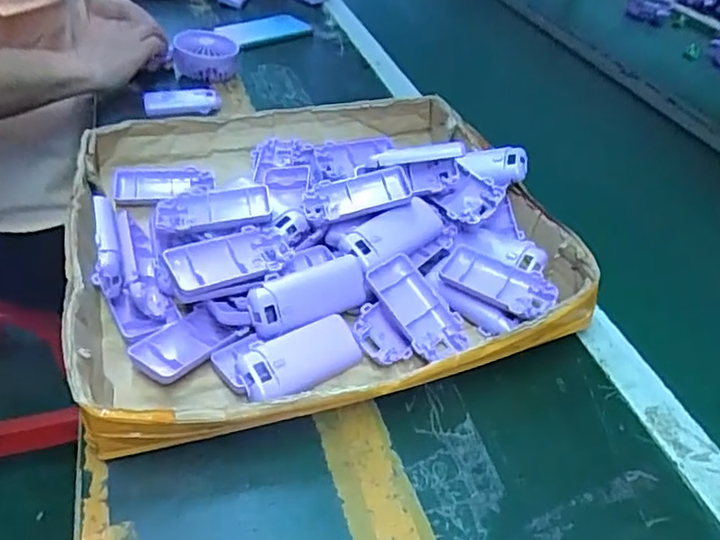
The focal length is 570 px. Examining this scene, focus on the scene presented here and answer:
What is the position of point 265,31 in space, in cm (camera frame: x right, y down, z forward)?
(-16.9, -42.8, 103.3)

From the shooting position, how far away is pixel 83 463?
14.97 inches

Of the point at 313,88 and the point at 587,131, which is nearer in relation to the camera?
the point at 313,88

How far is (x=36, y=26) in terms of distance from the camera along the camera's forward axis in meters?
0.725

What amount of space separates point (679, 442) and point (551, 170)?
1.739m

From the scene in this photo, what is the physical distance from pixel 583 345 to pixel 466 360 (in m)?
0.138

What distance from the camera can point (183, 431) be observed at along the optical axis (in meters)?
0.366

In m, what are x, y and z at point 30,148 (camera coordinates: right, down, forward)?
(-0.440, -0.162, 0.778)

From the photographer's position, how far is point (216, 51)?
829 millimetres

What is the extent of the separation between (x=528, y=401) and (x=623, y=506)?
0.312 feet

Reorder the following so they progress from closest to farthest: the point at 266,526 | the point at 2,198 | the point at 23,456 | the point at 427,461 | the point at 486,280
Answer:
the point at 266,526 < the point at 427,461 < the point at 486,280 < the point at 2,198 < the point at 23,456

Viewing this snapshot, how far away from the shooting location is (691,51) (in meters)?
1.149

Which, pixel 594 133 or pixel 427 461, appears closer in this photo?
pixel 427 461

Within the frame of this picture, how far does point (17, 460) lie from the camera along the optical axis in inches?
43.10

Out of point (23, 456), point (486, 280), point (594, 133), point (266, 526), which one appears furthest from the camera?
point (594, 133)

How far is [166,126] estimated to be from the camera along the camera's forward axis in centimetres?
62.8

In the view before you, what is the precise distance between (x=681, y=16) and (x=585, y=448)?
129.5 cm

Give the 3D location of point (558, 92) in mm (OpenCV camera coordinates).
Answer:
(601, -536, 1719)

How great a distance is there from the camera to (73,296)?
416mm

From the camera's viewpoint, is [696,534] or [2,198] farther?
[2,198]

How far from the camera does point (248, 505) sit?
1.216 ft

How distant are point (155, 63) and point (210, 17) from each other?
343 millimetres

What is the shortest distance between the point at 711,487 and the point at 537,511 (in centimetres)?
13.0
